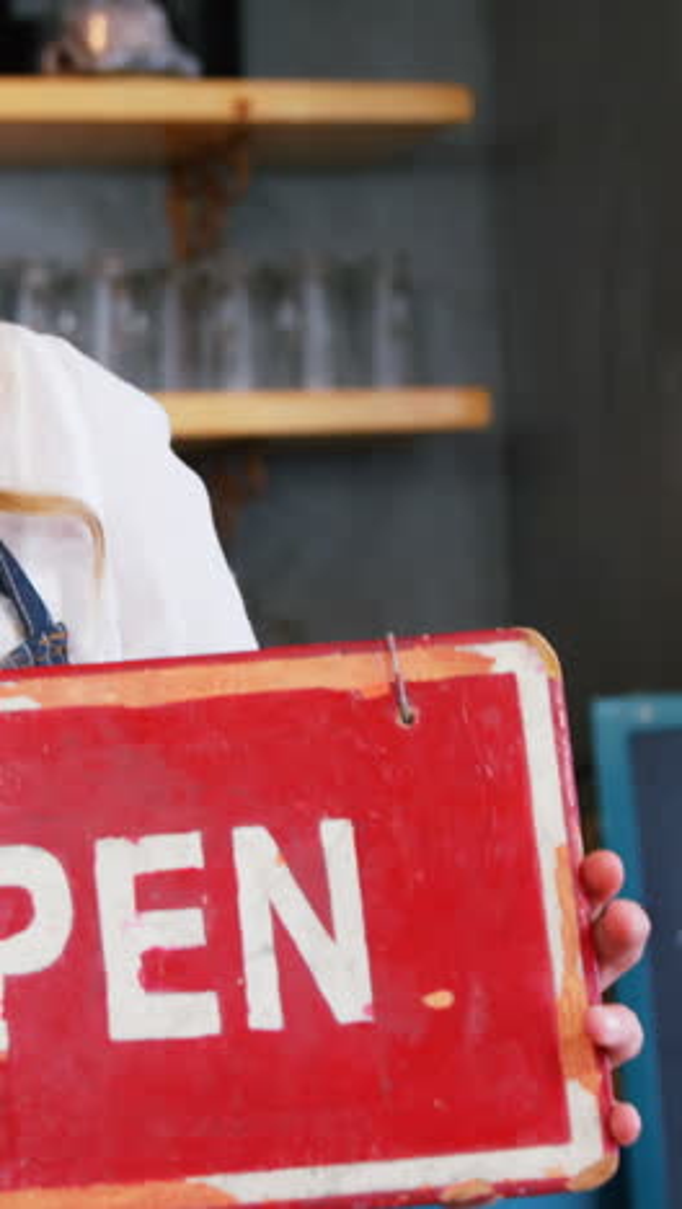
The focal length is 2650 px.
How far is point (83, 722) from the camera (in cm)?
144.8
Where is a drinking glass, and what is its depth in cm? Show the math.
Position in the image: (127, 319)
Edges: (114, 254), (138, 386)
Size in the image = √((138 − 114)² + (386 − 254)²) = 134 px
True size ≈ 13.0 cm
Distance from the camera = focal length × true size / size in the image = 2650 × 13.0 / 134 = 257.1 cm
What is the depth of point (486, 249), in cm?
281.2
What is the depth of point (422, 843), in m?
1.444
